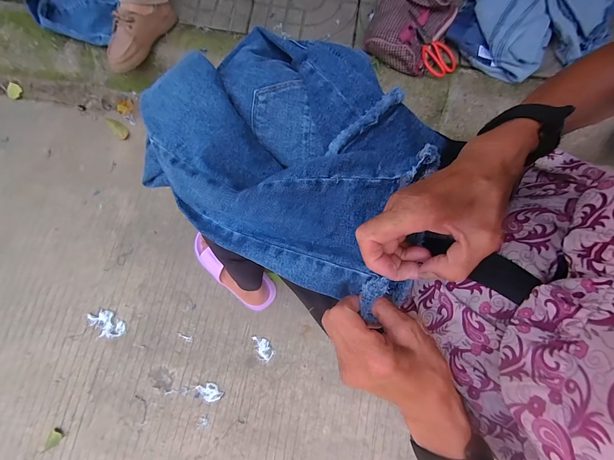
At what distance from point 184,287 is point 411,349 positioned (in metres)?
0.643

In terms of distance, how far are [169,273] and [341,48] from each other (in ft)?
2.126

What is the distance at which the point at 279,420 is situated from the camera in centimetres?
66.9

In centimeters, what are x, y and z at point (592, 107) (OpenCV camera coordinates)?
(27.0, -11.6, 26.2)

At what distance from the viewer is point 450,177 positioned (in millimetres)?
210

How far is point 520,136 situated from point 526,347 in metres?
0.160

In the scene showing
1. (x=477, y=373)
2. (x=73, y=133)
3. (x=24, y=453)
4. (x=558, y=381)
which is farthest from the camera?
(x=73, y=133)

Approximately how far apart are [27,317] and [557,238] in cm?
105.8

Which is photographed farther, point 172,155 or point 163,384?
point 163,384

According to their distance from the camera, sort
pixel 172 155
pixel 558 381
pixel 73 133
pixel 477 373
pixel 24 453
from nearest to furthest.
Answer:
pixel 558 381, pixel 477 373, pixel 172 155, pixel 24 453, pixel 73 133

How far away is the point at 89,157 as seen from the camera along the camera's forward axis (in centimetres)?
78.6

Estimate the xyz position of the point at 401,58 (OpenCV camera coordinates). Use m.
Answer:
(0.245, -0.447, 0.722)

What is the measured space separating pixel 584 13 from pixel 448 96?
0.420 metres

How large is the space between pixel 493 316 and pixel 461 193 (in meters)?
0.122

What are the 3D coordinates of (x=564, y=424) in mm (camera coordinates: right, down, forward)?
(159, 120, 172)

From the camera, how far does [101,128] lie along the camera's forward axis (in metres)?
0.798

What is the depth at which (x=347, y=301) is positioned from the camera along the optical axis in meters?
0.233

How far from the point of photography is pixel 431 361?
0.223 meters

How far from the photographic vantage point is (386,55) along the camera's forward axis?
28.63 inches

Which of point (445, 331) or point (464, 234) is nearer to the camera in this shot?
point (464, 234)

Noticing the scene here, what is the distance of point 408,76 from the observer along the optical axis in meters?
0.755

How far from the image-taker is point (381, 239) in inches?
7.96
